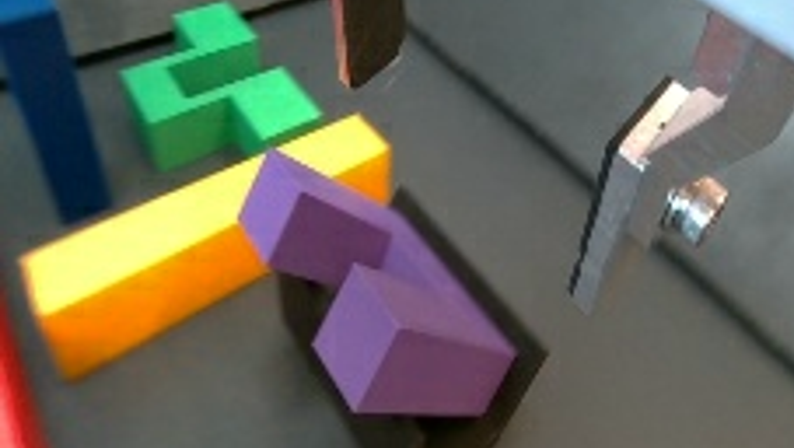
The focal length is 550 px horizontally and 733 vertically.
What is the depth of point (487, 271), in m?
0.352
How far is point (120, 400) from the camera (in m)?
0.274
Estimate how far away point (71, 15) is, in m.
0.431
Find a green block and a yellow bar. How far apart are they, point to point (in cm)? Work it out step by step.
Green block: pixel (211, 96), depth ≈ 38.0 cm
Yellow bar: pixel (99, 292), depth ≈ 26.5 cm
Gap in the image plane ≈ 9.9 cm
Depth gap = 38.0 − 26.5 = 11.5 cm
Total distance = √(gap in the image plane² + depth gap²) = √(9.9² + 11.5²) = 15.2 cm
